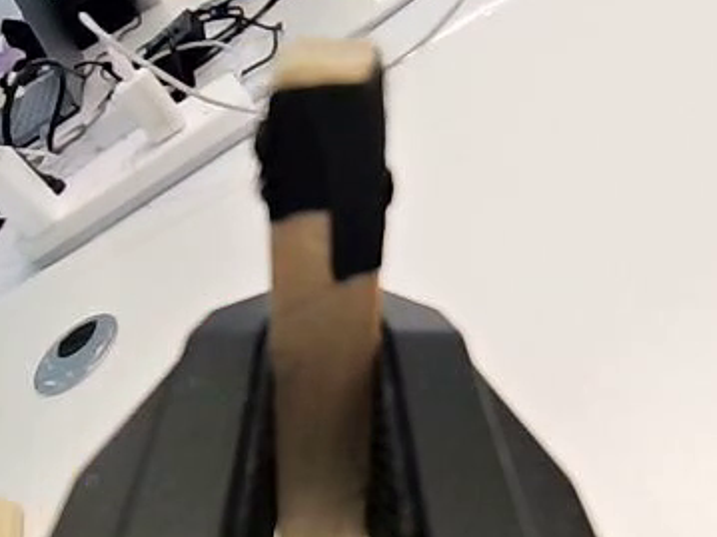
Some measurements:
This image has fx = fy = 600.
the point at [698, 224] or the point at [312, 152] in front - the point at [312, 152]
d(the point at [356, 462], the point at [312, 152]) - 4.0 centimetres
nearest pick (the point at [362, 138], the point at [542, 232]) - the point at [362, 138]
distance between the point at [162, 146] and the point at [670, 458] - 40.8 centimetres
depth reading for the point at [356, 462] - 7.9 centimetres
Euclidean the point at [362, 138]–the point at [698, 224] - 18.8 centimetres
the point at [670, 458] depth from viewpoint - 16.5 centimetres
the point at [162, 146] observed depth - 46.6 centimetres
